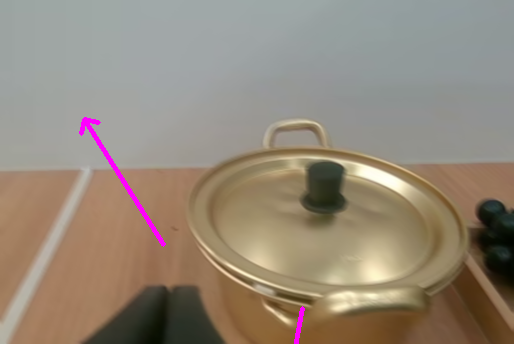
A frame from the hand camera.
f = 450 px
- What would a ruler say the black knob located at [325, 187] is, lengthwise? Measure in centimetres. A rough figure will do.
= 3
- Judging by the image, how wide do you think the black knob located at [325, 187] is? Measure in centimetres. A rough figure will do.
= 2
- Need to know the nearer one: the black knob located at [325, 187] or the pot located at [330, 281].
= pot
